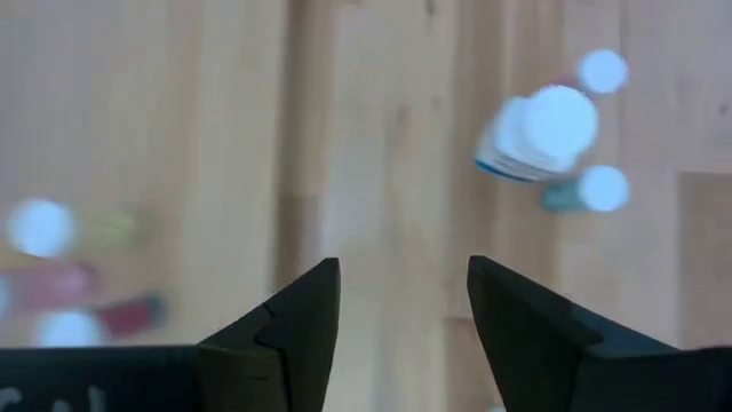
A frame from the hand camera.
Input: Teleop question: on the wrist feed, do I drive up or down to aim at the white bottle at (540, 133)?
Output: up
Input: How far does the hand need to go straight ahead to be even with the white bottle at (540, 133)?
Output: roughly 0.098 m
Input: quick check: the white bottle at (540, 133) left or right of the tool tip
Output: right
